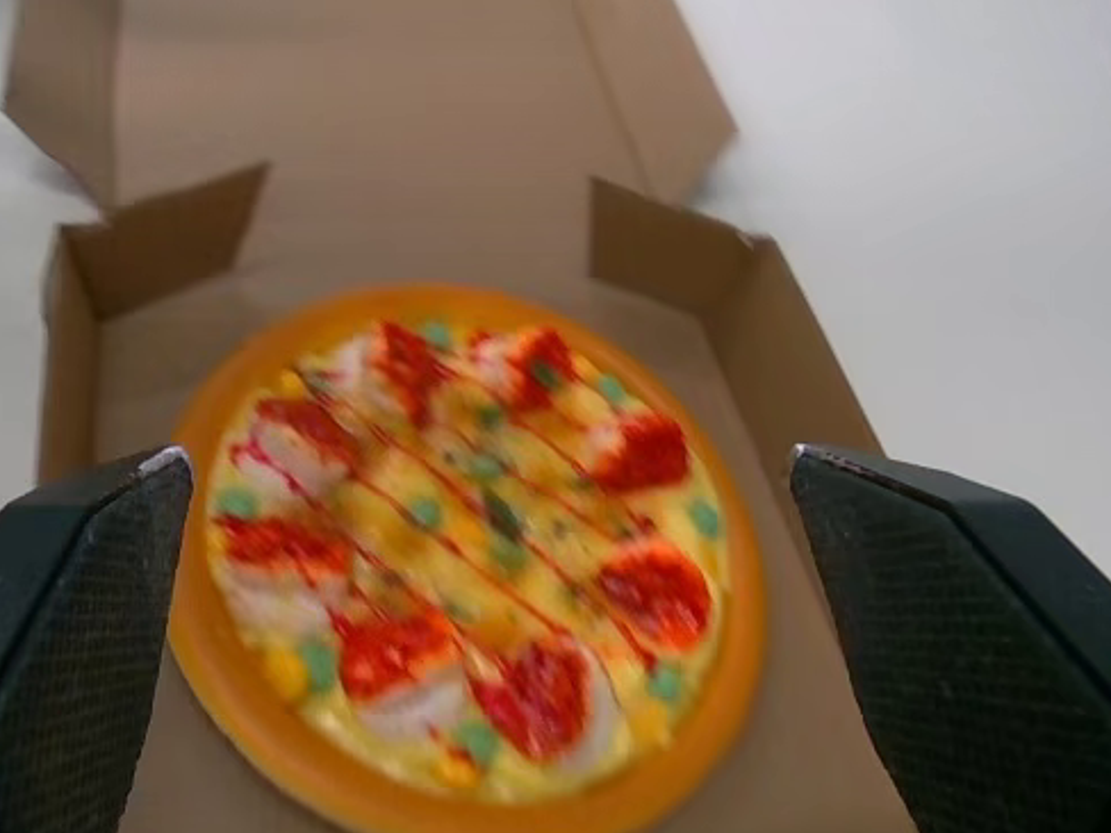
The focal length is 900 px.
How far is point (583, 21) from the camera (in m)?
0.419
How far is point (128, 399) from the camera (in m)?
0.261
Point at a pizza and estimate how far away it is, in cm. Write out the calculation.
Location: (467, 545)
Edge pixels: (208, 561), (727, 561)
Size in pixels = 727 - 208 = 519 px
Physical size ≈ 13.8 cm
Depth = focal length * physical size / size in pixels = 900 * 13.8 / 519 = 23.9 cm
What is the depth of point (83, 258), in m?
0.252
